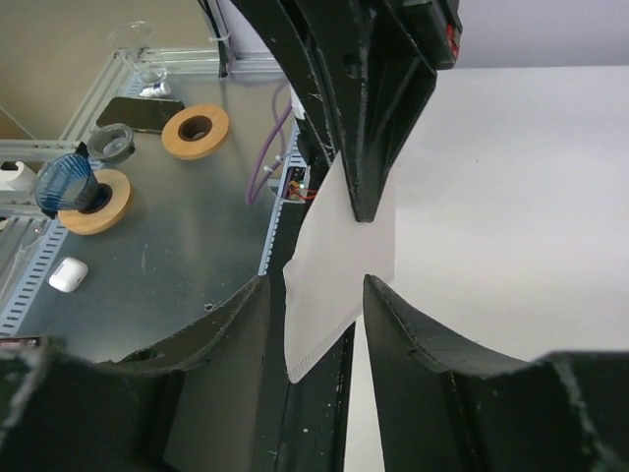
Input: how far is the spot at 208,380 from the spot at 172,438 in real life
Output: around 1.2 cm
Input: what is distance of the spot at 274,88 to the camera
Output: around 73.6 cm
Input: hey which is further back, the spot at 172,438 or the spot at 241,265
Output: the spot at 241,265
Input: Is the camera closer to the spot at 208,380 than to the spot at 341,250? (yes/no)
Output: yes
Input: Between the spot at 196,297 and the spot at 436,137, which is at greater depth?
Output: the spot at 436,137
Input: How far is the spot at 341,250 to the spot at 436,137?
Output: around 50.0 cm
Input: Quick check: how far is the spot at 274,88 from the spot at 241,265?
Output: around 37.4 cm
